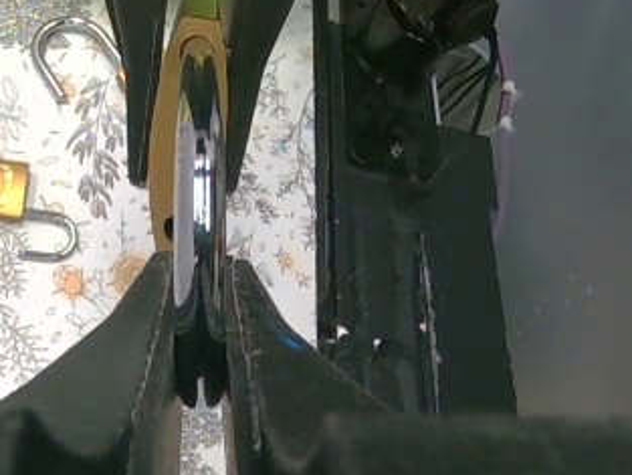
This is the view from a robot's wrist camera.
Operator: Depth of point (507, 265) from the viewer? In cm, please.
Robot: Roughly 57.3 centimeters.
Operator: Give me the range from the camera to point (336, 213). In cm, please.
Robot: Depth: 54.1 centimeters.
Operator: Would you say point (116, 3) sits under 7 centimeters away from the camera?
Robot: no
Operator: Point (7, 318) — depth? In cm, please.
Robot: About 42.8 centimeters from the camera.
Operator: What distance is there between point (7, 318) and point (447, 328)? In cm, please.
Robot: Best guess: 27.4 centimeters.
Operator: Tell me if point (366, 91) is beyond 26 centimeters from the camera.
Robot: yes
